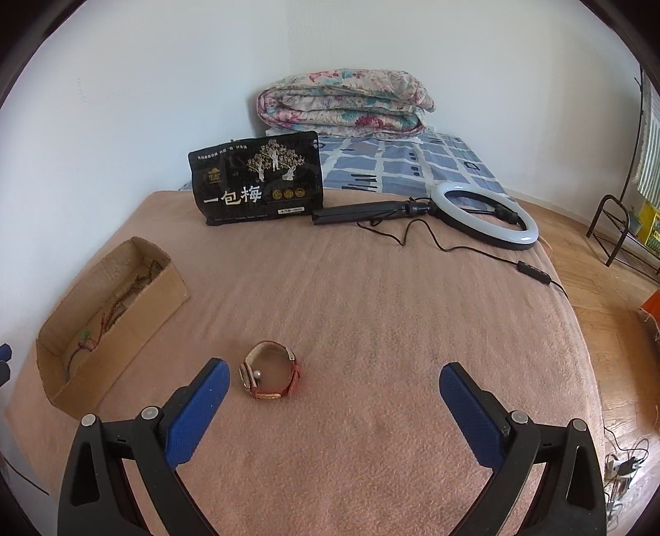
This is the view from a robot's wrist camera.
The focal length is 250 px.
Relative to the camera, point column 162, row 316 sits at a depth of 0.27 metres.
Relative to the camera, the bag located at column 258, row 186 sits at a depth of 0.40 metres.
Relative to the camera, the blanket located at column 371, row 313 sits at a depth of 0.29 metres.
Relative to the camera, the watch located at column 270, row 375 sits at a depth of 0.23 metres.
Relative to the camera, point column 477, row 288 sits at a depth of 0.31 metres.
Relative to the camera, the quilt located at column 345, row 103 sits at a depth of 0.84 metres.
